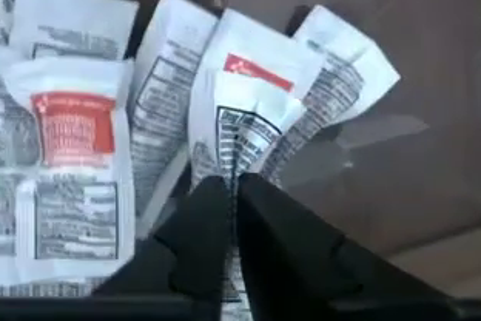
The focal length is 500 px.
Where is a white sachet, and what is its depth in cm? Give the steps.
Position in the image: (73, 22)
Edges: (13, 16), (128, 37)
Apparent size = sqrt((128 - 13)**2 + (37 - 16)**2) = 117 px
Physical size ~ 2.7 cm
Depth = focal length * physical size / apparent size = 500 * 2.7 / 117 = 11.5 cm
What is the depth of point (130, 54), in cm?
12.8
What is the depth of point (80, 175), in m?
0.124
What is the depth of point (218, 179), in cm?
10.1
